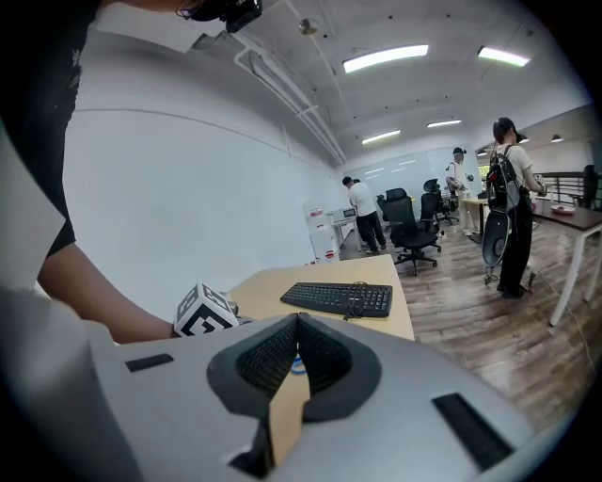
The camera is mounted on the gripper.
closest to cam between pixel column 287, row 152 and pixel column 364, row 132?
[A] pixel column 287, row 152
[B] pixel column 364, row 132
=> A
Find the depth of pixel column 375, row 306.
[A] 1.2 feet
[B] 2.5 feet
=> A
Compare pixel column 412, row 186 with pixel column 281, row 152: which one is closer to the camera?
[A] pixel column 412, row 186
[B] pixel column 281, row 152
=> B
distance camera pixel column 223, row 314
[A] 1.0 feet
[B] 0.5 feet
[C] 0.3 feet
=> B
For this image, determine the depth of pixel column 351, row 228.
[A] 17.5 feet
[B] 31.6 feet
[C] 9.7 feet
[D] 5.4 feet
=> A
